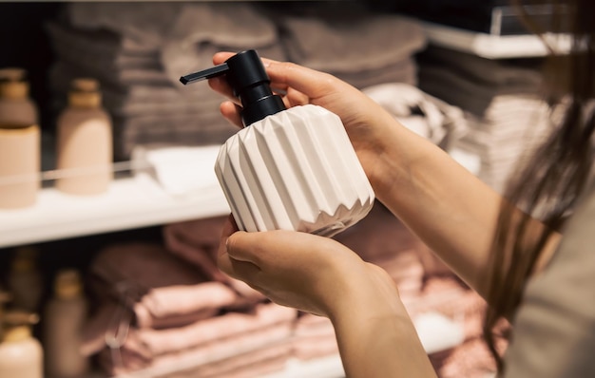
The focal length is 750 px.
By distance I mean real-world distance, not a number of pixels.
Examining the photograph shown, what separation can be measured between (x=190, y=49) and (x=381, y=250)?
0.49 metres

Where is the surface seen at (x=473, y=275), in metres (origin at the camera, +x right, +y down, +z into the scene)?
(0.17, 0.08, 0.72)

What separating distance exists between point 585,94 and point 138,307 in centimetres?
76

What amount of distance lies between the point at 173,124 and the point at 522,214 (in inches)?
26.3

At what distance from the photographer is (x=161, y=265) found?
113cm

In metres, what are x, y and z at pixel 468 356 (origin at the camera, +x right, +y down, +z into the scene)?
(0.31, 0.30, 1.37)

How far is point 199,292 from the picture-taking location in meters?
1.09

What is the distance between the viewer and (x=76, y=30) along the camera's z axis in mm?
1094

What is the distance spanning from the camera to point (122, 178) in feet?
3.51

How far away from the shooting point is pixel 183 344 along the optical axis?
42.3 inches

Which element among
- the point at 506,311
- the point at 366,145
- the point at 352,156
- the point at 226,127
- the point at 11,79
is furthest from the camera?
the point at 226,127

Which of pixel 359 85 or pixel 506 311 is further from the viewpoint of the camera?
pixel 359 85

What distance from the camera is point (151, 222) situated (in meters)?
1.00

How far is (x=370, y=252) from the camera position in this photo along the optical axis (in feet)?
4.18

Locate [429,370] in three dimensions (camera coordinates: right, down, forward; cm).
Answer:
(8, 12, 48)

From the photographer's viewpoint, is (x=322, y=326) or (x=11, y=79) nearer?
(x=11, y=79)

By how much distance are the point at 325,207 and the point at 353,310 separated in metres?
0.08

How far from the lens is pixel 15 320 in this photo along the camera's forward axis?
3.19 ft

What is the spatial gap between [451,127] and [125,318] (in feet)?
1.88

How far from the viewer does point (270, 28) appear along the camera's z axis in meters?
1.11

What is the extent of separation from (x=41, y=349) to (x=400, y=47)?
2.35 ft

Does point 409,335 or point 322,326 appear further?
point 322,326

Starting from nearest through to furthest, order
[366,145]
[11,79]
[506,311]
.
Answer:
[506,311], [366,145], [11,79]
